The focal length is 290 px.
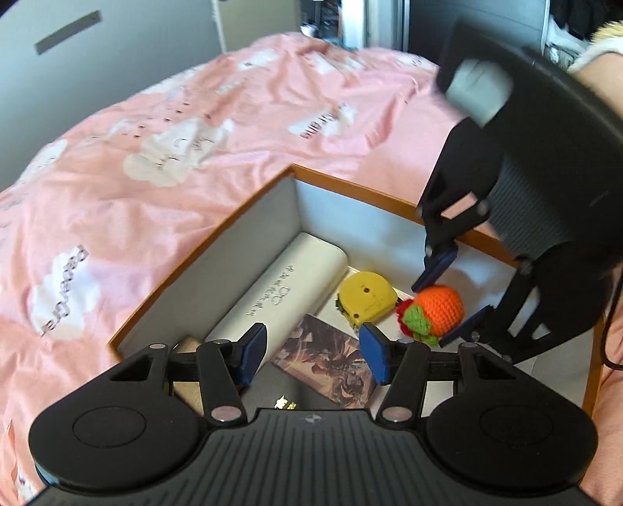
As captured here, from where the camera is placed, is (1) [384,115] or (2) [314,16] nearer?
(1) [384,115]

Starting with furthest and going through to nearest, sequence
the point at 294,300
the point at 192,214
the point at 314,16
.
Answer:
the point at 314,16, the point at 192,214, the point at 294,300

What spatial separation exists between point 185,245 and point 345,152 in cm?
27.5

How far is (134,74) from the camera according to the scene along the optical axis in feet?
4.122

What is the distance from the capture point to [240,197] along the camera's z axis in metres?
0.383

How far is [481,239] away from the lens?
18.9 centimetres

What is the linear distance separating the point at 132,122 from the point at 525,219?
33.38 inches

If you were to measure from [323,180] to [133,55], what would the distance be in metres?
1.838

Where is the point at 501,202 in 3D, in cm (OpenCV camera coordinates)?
(9.5, -2.9, 12.2)

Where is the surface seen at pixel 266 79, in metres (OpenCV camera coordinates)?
(-0.131, -0.501, 0.690)

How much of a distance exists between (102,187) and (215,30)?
1.849 m

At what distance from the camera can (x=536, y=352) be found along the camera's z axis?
11.3cm

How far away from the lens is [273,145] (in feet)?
1.496

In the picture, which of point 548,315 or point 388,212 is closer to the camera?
point 548,315

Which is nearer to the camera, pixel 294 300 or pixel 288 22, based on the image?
pixel 294 300

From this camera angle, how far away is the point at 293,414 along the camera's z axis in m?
0.059

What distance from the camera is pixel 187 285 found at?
0.206 m

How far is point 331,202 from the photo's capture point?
0.261m

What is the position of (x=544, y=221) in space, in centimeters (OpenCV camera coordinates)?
(10.5, -1.7, 10.1)

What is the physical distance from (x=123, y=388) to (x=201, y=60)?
6.990ft

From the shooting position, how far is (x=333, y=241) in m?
0.305

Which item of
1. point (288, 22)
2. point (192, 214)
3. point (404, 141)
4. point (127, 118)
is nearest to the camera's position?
point (404, 141)

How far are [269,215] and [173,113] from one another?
0.458 metres
